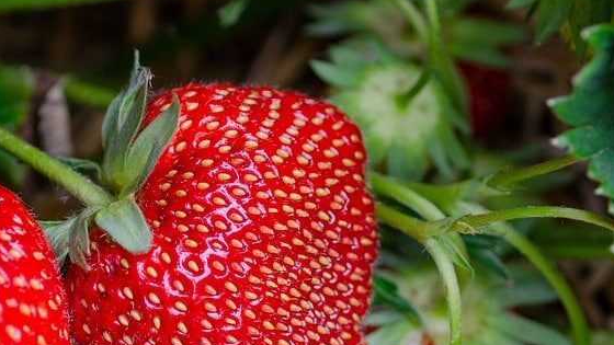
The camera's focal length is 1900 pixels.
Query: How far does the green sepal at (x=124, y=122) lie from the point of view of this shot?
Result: about 0.237 m
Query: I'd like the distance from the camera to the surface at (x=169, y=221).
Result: about 0.236 m
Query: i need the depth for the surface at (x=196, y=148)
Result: about 0.240 m
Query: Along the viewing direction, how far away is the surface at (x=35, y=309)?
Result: about 0.221 m
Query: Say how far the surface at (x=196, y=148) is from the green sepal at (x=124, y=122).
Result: about 0.010 m
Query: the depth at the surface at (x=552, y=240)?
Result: about 0.280 m
